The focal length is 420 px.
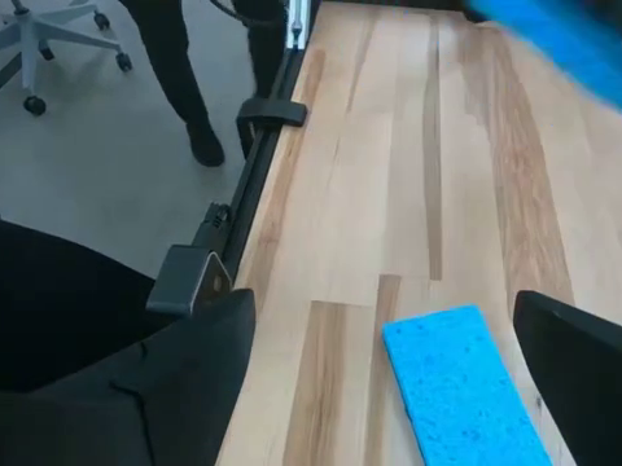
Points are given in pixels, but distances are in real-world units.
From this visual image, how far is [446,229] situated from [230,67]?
171.9 cm

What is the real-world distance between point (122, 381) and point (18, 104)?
2.169 metres

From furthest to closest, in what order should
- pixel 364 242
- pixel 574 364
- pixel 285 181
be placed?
pixel 285 181
pixel 364 242
pixel 574 364

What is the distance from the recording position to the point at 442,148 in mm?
369

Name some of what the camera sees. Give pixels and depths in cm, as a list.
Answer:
- sponge (458, 381): 24.2 cm

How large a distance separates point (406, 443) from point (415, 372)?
0.040 meters

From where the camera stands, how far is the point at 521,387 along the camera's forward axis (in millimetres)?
246

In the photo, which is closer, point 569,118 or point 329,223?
point 329,223

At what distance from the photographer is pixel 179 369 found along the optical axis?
0.232ft

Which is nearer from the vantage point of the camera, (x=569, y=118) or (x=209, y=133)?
(x=569, y=118)

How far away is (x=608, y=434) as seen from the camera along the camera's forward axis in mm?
70

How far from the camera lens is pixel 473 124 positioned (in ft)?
1.262

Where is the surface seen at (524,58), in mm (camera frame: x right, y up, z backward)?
(231, 189, -437)

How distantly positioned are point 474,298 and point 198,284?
0.181m

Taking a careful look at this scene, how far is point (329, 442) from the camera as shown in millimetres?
240

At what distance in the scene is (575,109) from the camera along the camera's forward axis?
1.266ft

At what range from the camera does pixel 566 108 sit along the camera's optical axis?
388 millimetres

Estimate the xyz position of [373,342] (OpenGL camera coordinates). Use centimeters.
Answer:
(4.1, -7.1, -27.1)
